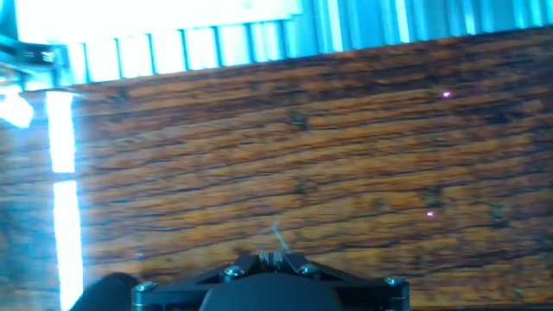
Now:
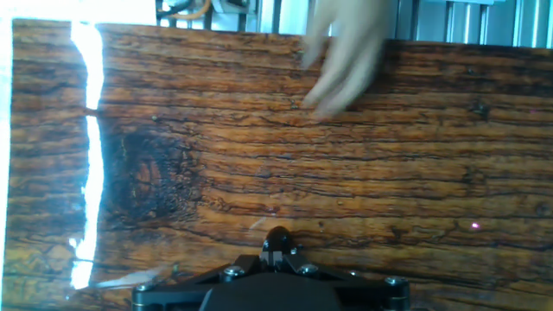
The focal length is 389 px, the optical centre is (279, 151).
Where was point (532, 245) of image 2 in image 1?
[375, 242]
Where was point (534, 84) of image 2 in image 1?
[345, 87]
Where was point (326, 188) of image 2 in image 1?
[166, 224]
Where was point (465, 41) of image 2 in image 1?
[273, 57]
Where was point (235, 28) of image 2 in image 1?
[50, 84]
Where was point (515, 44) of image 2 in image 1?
[321, 51]
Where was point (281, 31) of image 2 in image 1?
[95, 79]
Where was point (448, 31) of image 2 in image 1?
[254, 51]
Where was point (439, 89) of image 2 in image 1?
[256, 108]
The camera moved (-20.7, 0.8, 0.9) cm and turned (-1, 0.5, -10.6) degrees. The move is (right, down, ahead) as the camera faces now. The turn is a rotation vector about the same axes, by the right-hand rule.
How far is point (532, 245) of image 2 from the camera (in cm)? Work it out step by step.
Match in image 1: (375, 242)
Lens distortion: small
Corrected for the turn = (375, 242) rotated by (1, -0.5, 10.6) degrees = (353, 250)
Shift in x = 353 − 532 = -179 px
Pixels from centre = 353 − 279 = 74 px
Depth = (focal length × move right − pixels from centre × move ahead) / shift = (389 × (-20.7) − 74 × 0.9) / (-179) = (-8052.3 − 66.6) / (-179) = -8118.9 / (-179) = 45.4 cm
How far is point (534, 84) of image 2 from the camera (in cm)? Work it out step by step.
Match in image 1: (345, 87)
Lens distortion: small
Corrected for the turn = (345, 87) rotated by (1, -0.5, 10.6) degrees = (353, 93)
Shift in x = 353 − 534 = -181 px
Pixels from centre = 353 − 279 = 74 px
Depth = (focal length × move right − pixels from centre × move ahead) / shift = (389 × (-20.7) − 74 × 0.9) / (-181) = (-8052.3 − 66.6) / (-181) = -8118.9 / (-181) = 44.9 cm
